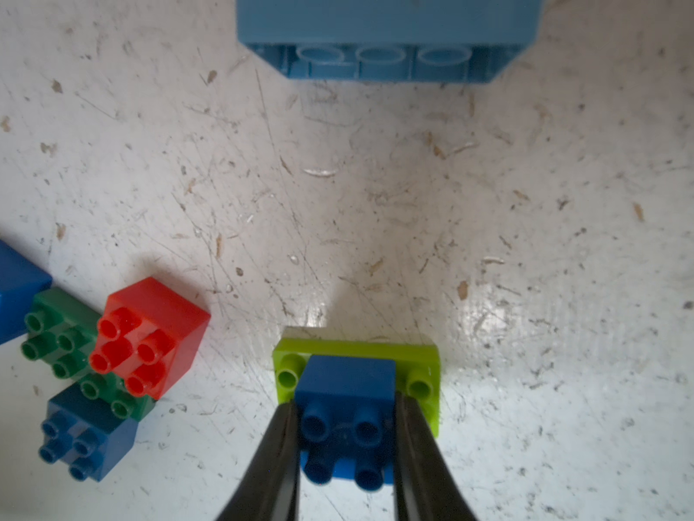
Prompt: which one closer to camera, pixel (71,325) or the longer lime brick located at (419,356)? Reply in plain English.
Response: Measured from the camera, the closer of pixel (71,325) and the longer lime brick located at (419,356) is the longer lime brick located at (419,356).

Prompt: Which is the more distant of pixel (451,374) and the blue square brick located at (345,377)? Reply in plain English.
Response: Of pixel (451,374) and the blue square brick located at (345,377), the more distant from the viewpoint is pixel (451,374).

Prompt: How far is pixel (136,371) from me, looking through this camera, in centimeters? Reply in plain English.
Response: Pixel (136,371) sits 11.3 centimeters from the camera.

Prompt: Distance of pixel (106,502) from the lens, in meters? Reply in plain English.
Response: From the lens, pixel (106,502) is about 0.166 meters away.

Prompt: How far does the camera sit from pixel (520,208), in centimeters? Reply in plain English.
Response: The camera sees pixel (520,208) at a depth of 9.7 centimeters.

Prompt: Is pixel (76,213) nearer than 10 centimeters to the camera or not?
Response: no

